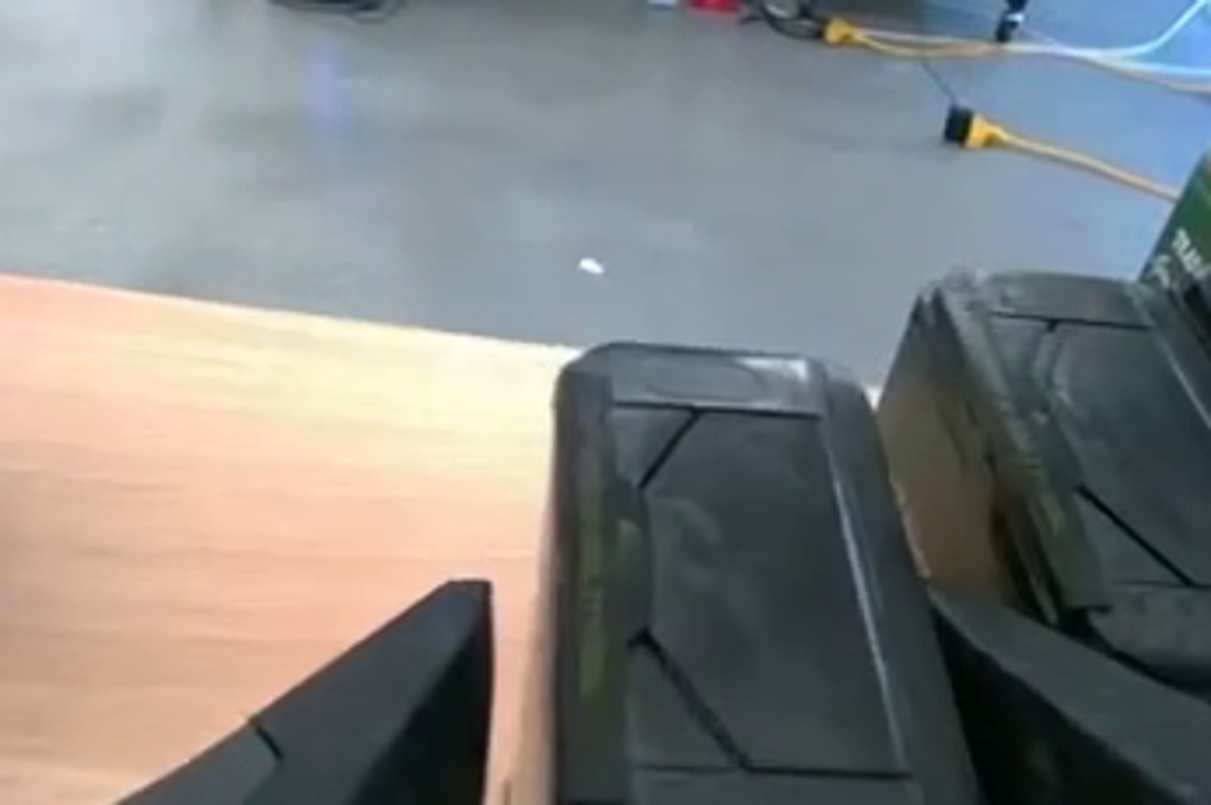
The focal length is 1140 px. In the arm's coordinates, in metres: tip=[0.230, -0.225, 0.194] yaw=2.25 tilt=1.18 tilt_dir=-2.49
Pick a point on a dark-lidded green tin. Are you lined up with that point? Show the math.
Dark-lidded green tin: pixel (747, 600)
Where the gripper would land if it went straight down: (711, 630)
Gap right in the image ≈ 0.000 m
Gap up in the image ≈ -0.011 m, ignoring height (the point only appears above the landing spot because of the viewpoint)
Image right, in the arm's axes = (cos(yaw), sin(yaw)) = (cos(2.25), sin(2.25)) = (-0.628, 0.778)
Image up, in the arm's axes = (-sin(yaw), cos(yaw)) = (-0.778, -0.628)
Move = gap right · image right + gap up · image up = 0.000 · (-0.628, 0.778) + (-0.011) · (-0.778, -0.628) = (0.009, 0.007) m
Target = tip + move = (0.230, -0.225) + (0.009, 0.007) = (0.239, -0.218) m
Distance to move = √(0.009² + 0.007²) = 0.011 m
Lined up (within 0.02 m)? 0.011 < 0.02, so yes
